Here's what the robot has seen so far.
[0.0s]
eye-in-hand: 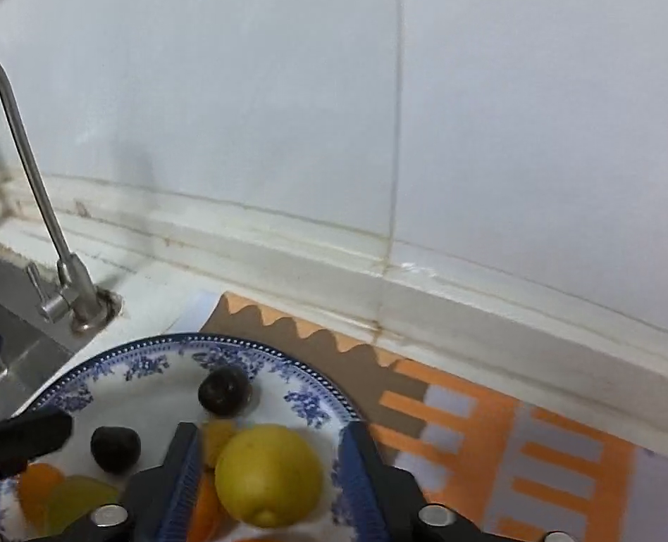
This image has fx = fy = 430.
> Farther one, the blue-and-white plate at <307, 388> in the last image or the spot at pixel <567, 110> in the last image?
the blue-and-white plate at <307, 388> in the last image
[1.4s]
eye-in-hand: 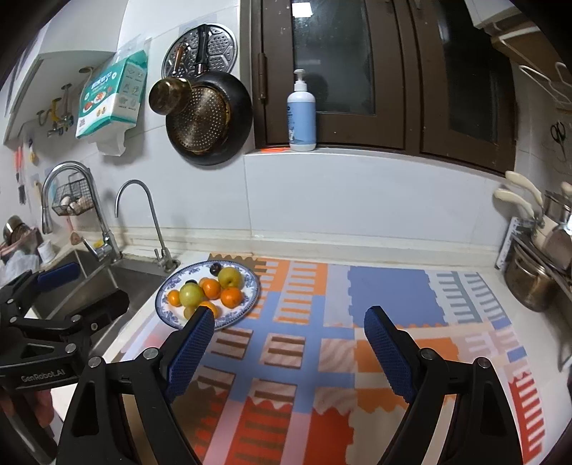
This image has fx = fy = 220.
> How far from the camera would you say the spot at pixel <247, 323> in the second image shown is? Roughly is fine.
approx. 354 mm
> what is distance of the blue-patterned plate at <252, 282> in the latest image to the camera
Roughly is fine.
approx. 435 mm
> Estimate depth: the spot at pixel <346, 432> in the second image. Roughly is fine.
approx. 185 mm
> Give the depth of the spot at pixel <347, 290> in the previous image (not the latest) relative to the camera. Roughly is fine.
approx. 288 mm
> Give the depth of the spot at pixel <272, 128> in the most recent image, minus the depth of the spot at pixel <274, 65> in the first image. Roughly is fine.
239 mm
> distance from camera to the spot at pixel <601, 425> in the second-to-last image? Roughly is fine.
approx. 222 mm
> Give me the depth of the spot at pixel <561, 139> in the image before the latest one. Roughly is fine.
approx. 188 mm
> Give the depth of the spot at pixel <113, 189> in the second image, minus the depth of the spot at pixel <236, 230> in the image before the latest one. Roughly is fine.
244 mm
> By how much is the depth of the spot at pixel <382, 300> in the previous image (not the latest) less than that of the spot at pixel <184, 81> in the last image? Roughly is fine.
44 mm
